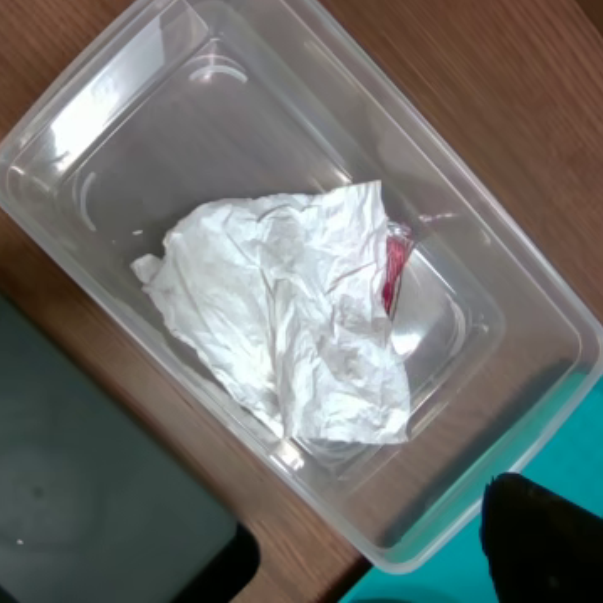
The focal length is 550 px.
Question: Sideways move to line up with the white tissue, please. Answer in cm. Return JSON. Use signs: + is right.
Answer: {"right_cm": 2.5}

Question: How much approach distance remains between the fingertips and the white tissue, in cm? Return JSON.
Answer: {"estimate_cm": 23.9}

